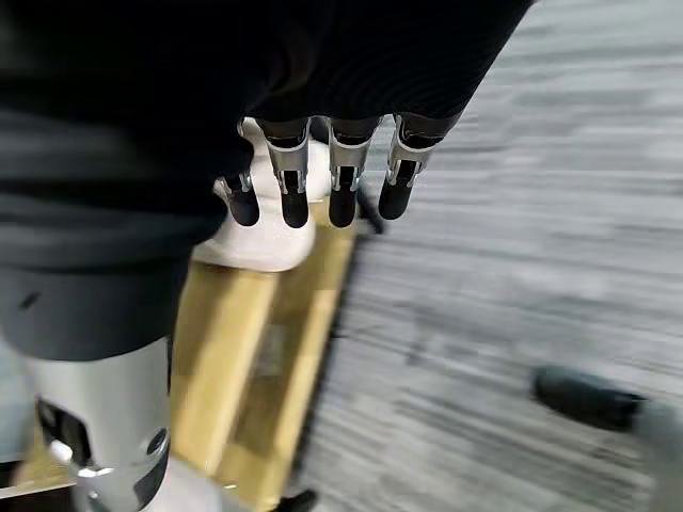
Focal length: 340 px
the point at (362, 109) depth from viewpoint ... 3 inches
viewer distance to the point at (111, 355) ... 3 inches
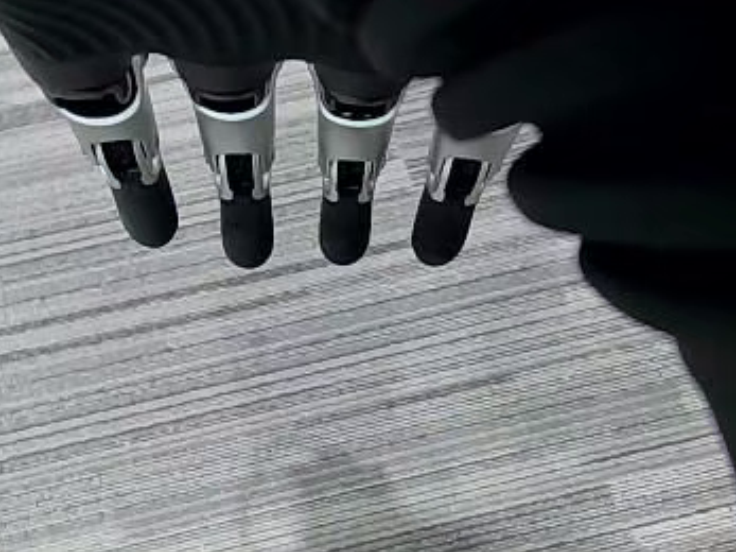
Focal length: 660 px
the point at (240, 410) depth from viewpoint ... 22 inches
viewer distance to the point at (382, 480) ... 22 inches
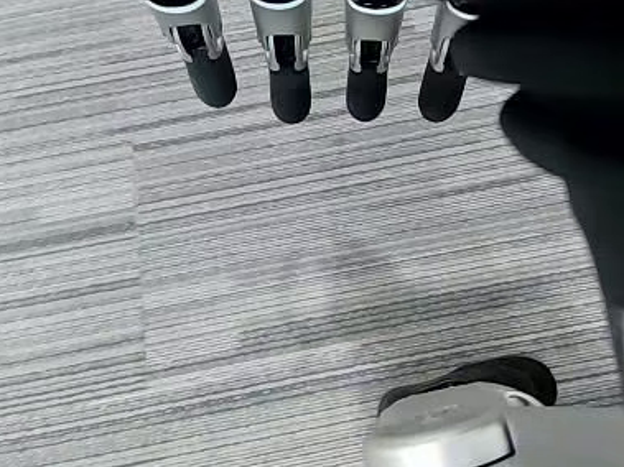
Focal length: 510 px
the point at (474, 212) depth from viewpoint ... 23 inches
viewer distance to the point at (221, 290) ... 22 inches
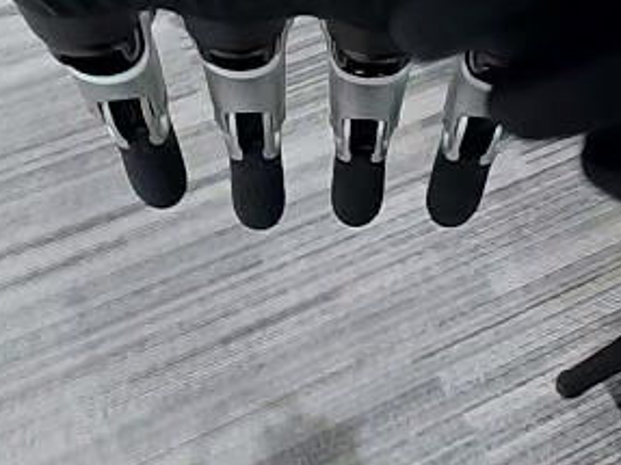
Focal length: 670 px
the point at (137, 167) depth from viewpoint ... 7 inches
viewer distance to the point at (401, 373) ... 23 inches
